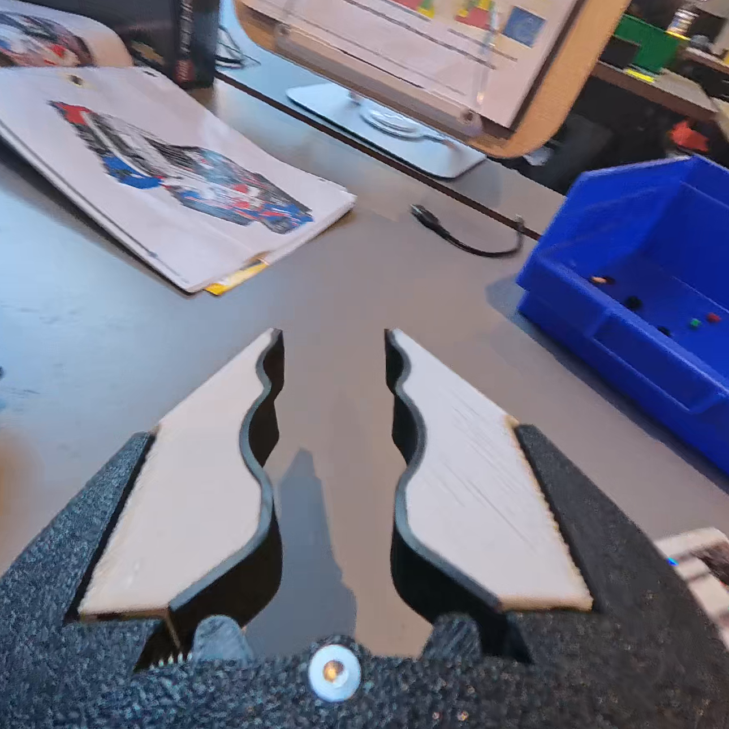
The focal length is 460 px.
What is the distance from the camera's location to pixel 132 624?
5.7 cm

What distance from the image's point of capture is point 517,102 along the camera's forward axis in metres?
0.432

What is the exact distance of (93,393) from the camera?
199 millimetres

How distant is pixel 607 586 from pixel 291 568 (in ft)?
0.439

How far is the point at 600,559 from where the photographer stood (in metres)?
0.070

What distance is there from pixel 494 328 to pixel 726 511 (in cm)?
17.5

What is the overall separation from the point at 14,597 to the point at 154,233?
266mm

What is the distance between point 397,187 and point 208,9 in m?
0.244

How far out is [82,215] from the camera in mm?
280

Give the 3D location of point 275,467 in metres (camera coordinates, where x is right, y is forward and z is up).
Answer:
(-0.041, 0.202, -0.047)

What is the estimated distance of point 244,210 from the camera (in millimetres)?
342

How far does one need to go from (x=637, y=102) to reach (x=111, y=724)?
1853mm

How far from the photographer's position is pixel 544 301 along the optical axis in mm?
331

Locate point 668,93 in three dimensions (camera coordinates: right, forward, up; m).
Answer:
(0.842, 1.357, 0.755)

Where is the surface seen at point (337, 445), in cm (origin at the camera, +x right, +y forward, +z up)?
(-1.4, 22.2, -4.0)

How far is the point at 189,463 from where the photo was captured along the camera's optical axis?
0.083 metres

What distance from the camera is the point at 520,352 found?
0.329 metres
